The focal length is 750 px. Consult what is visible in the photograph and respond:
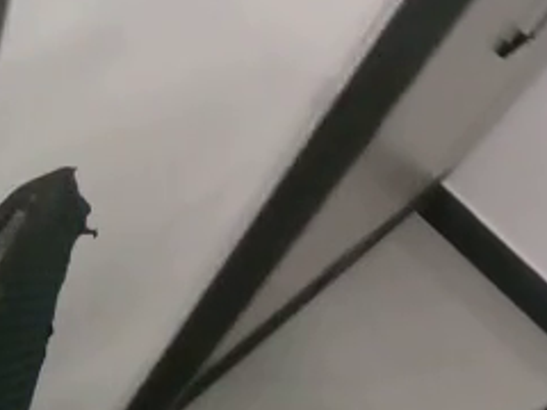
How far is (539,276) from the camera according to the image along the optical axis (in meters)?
1.298

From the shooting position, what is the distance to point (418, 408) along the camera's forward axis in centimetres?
112.2

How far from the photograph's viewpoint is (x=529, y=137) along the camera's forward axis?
1.201m

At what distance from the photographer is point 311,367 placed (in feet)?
3.501

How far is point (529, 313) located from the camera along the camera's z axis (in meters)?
1.333

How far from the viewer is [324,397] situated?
1058 millimetres
